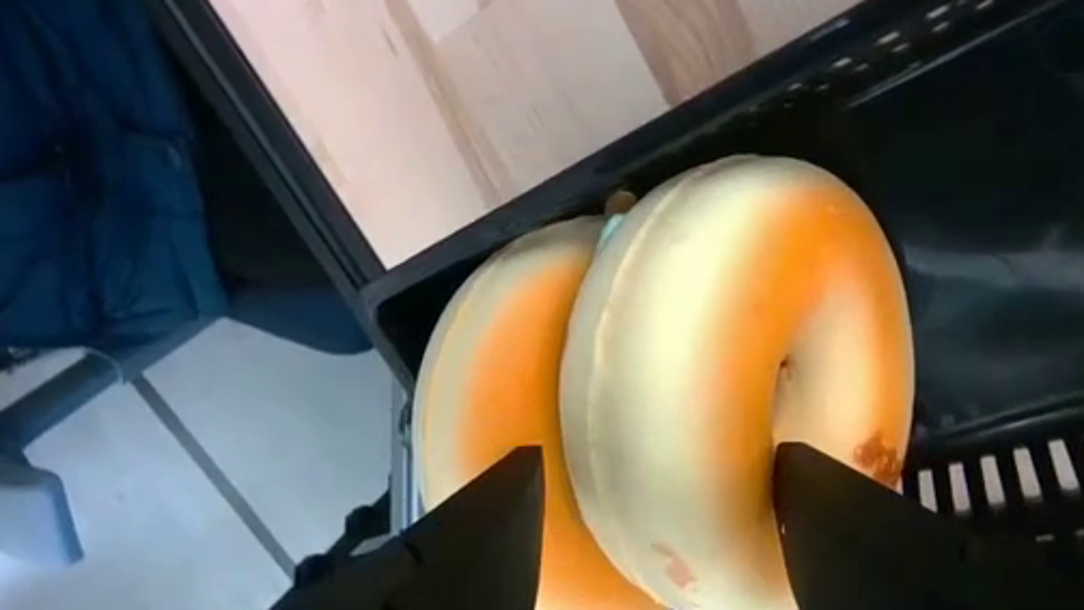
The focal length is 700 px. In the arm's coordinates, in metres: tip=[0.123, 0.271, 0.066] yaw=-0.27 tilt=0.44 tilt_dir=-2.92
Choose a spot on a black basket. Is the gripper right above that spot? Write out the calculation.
Black basket: at (1041, 305)
Going straight down, the gripper lands at: (674, 486)
Gap right in the image ≈ 0.056 m
Gap up in the image ≈ 0.006 m
Image right, in the arm's axes = (cos(yaw), sin(yaw)) = (cos(-0.27), sin(-0.27)) = (0.964, -0.267)
Image up, in the arm's axes = (-sin(yaw), cos(yaw)) = (0.267, 0.964)
Move = gap right × image right + gap up × image up = 0.056 × (0.964, -0.267) + 0.006 × (0.267, 0.964) = (0.056, -0.009) m
Goal = tip + move = (0.123, 0.271) + (0.056, -0.009) = (0.179, 0.262) m
Length of the move = √(0.056² + (-0.009)²) = 0.057 m
Lined up (within 0.02 m)? 0.057 ≥ 0.02, so no
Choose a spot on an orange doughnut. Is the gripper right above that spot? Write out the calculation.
Orange doughnut: at (753, 391)
Going straight down, the gripper lands at: (674, 486)
Gap right in the image ≈ 0.008 m
Gap up in the image ≈ 0.014 m
Image right, in the arm's axes = (cos(yaw), sin(yaw)) = (cos(-0.27), sin(-0.27)) = (0.964, -0.267)
Image up, in the arm's axes = (-sin(yaw), cos(yaw)) = (0.267, 0.964)
Move = gap right × image right + gap up × image up = 0.008 × (0.964, -0.267) + 0.014 × (0.267, 0.964) = (0.011, 0.011) m
Goal = tip + move = (0.123, 0.271) + (0.011, 0.011) = (0.134, 0.282) m
Length of the move = √(0.011² + 0.011²) = 0.016 m
Lined up (within 0.02 m)? 0.016 < 0.02, so yes
